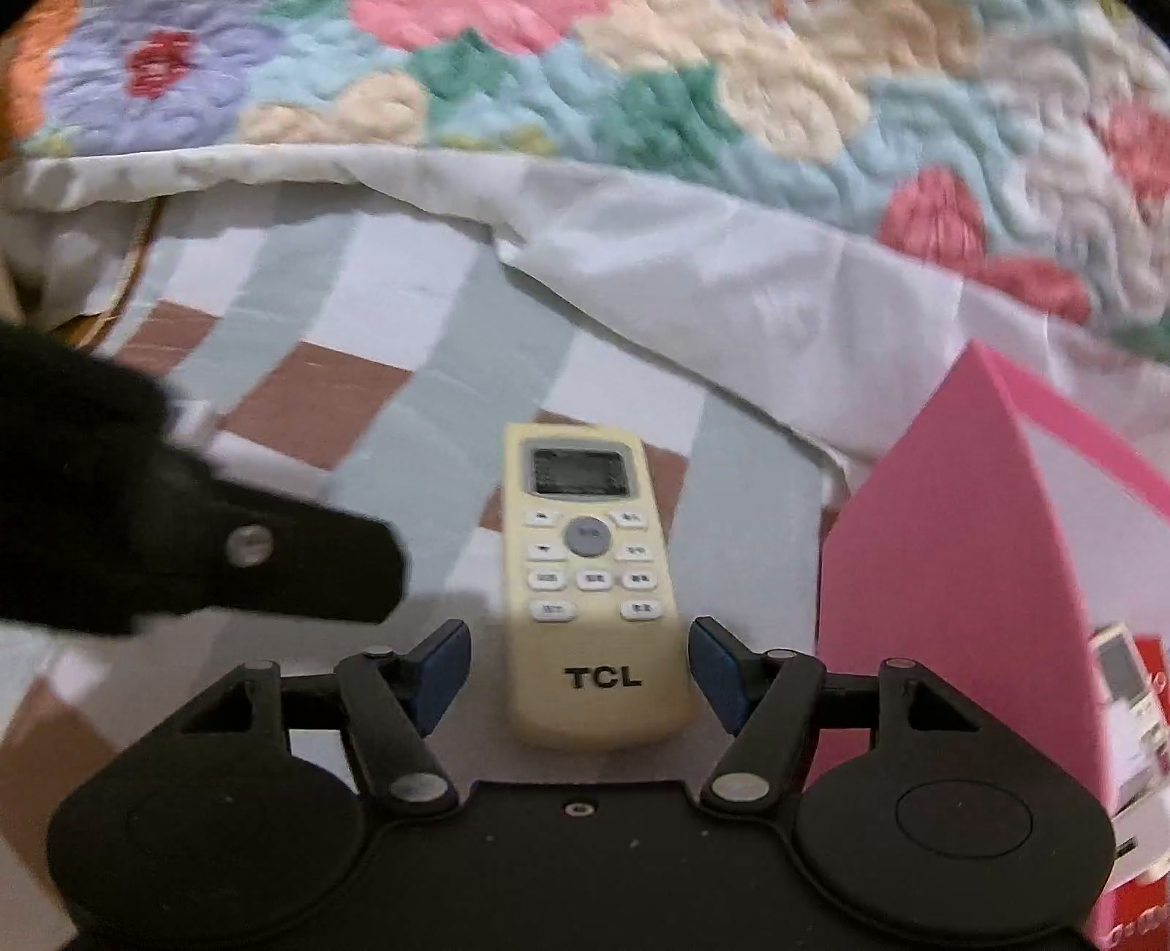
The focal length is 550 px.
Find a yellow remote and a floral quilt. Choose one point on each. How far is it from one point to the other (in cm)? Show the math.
Yellow remote: at (599, 675), depth ≈ 15.4 cm
Floral quilt: at (769, 100), depth ≈ 16.4 cm
Difference in the image plane ≈ 22.4 cm
Depth difference = 16.4 - 15.4 = 1.0 cm
Total distance = √(difference in the image plane² + depth difference²) = √(22.4² + 1.0²) = 22.4 cm
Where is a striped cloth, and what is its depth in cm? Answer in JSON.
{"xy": [359, 338], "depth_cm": 25.1}
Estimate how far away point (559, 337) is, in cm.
25.7
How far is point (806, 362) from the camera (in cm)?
21.8
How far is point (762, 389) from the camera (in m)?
0.23
